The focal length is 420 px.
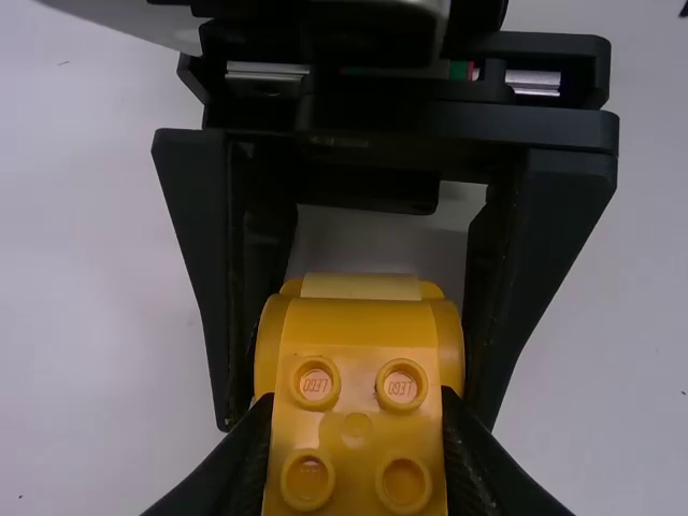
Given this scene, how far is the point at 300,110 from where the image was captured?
92mm

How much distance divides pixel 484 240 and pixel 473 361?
4.0 cm

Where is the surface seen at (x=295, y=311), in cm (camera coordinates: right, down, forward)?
(-1.3, 1.1, 9.3)

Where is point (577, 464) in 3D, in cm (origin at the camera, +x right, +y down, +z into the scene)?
(6.6, 6.0, 12.3)

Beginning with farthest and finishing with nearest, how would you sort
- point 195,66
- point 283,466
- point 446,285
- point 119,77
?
1. point 119,77
2. point 446,285
3. point 195,66
4. point 283,466

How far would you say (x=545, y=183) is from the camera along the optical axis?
3.29 inches

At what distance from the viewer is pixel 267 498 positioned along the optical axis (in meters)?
0.07

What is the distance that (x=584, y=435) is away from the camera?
127mm

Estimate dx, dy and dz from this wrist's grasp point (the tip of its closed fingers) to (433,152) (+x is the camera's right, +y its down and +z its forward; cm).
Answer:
(1.8, -5.9, 0.0)

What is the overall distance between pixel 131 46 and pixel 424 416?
0.22 metres

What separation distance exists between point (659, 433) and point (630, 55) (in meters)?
0.17

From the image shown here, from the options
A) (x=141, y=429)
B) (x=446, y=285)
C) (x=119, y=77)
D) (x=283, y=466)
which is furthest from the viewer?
(x=119, y=77)

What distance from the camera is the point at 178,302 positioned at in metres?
0.14

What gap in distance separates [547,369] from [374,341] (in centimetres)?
8.0

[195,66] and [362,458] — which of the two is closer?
[362,458]

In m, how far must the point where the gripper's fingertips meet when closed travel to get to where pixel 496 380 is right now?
0.03

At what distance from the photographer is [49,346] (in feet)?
0.45

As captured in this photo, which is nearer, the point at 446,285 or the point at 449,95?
the point at 449,95

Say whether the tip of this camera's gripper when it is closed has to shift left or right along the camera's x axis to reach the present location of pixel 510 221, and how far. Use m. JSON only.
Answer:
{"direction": "right", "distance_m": 0.033}

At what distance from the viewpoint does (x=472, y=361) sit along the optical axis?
0.10 metres

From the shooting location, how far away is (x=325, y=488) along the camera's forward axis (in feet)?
0.23

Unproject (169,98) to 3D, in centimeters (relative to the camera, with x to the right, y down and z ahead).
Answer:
(-8.3, -7.4, 18.8)

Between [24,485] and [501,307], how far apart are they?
14.2cm

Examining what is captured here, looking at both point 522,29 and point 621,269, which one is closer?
point 621,269

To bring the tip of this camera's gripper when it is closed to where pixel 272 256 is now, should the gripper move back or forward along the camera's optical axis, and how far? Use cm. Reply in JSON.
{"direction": "forward", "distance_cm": 3.4}

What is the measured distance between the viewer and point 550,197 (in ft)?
0.28

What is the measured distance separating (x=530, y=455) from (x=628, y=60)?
19.0 cm
